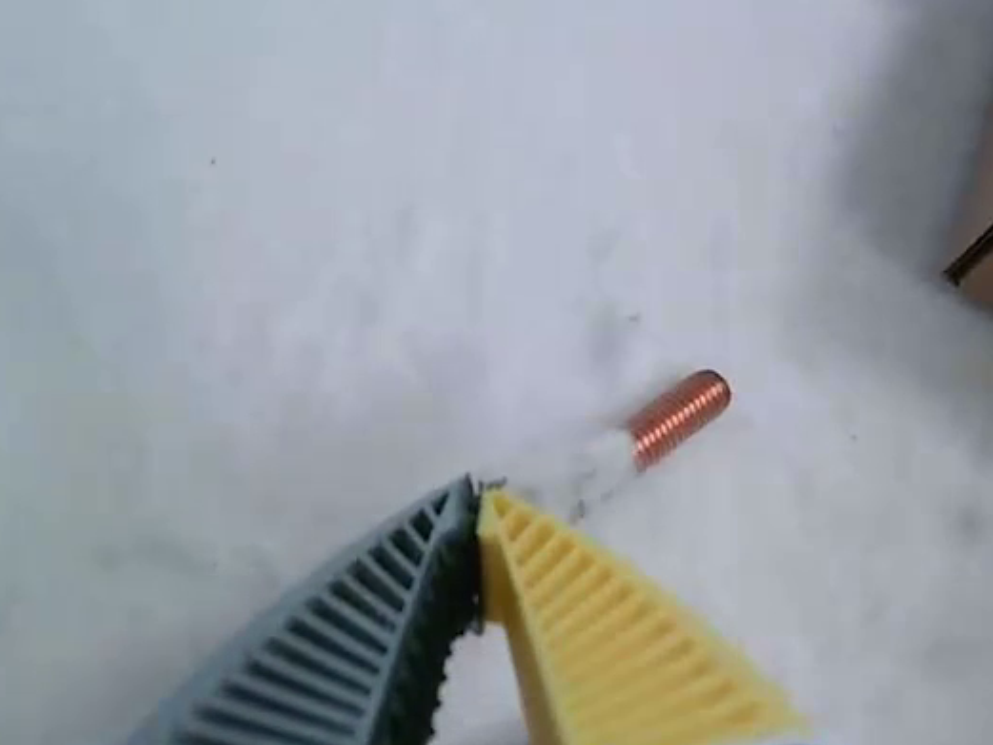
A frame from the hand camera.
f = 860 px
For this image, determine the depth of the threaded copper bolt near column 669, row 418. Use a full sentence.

The threaded copper bolt near column 669, row 418 lies at roughly 161 mm from the camera.

